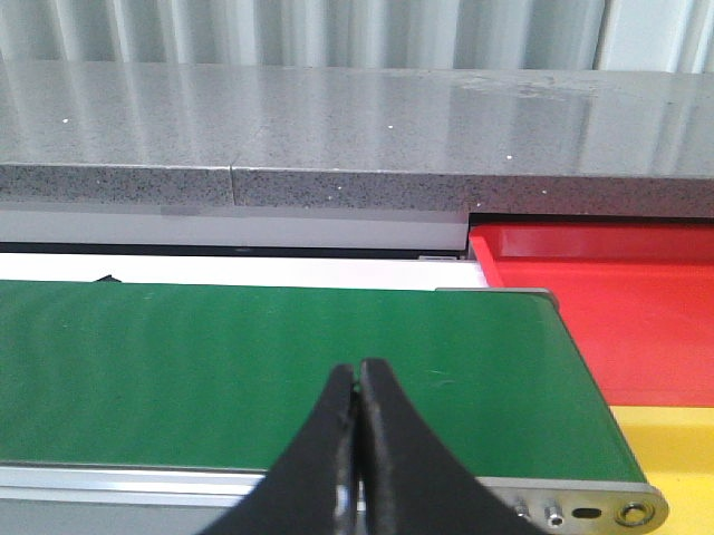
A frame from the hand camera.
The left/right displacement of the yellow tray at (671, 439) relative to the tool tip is 7 inches right.
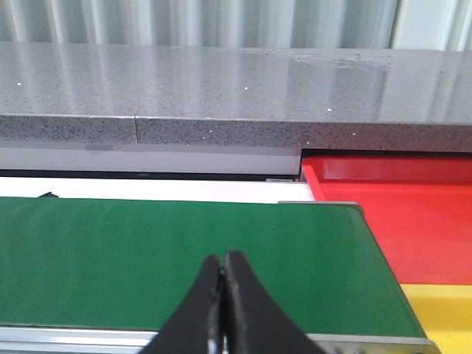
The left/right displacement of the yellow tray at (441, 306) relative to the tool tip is 7 inches right.
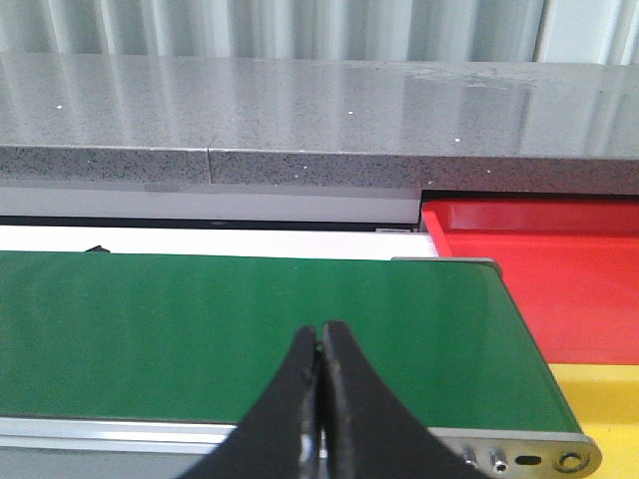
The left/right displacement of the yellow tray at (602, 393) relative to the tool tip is 7 inches right.
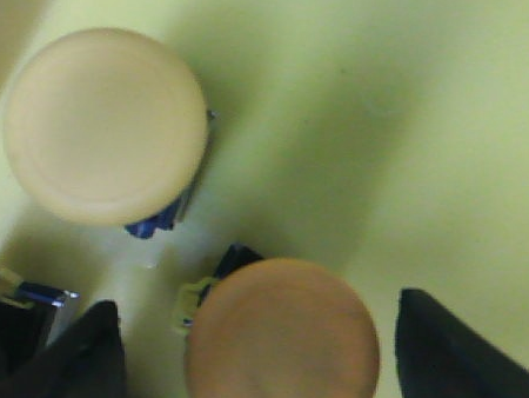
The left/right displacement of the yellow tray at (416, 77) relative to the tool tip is 2 inches right.
